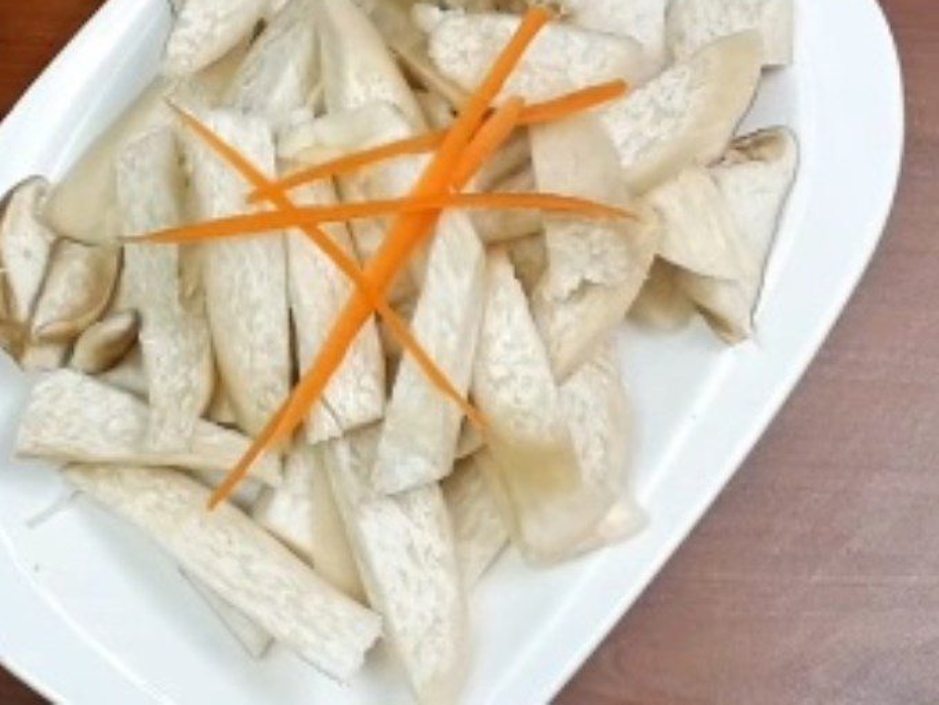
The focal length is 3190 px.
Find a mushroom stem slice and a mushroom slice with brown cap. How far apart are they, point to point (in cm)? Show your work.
Mushroom stem slice: pixel (239, 563), depth ≈ 65.1 cm
Mushroom slice with brown cap: pixel (753, 223), depth ≈ 66.6 cm
Offset in the image plane ≈ 12.7 cm
Depth offset = 66.6 - 65.1 = 1.5 cm
Straight-line distance = sqrt(offset in the image plane^2 + depth offset^2) = sqrt(12.7^2 + 1.5^2) = 12.8 cm
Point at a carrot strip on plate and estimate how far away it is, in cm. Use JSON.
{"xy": [381, 208], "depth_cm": 64.3}
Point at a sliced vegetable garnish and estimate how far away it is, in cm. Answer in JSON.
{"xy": [397, 243], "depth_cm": 64.5}
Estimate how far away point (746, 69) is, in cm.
66.4
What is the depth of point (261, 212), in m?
0.65
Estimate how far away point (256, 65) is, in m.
0.69
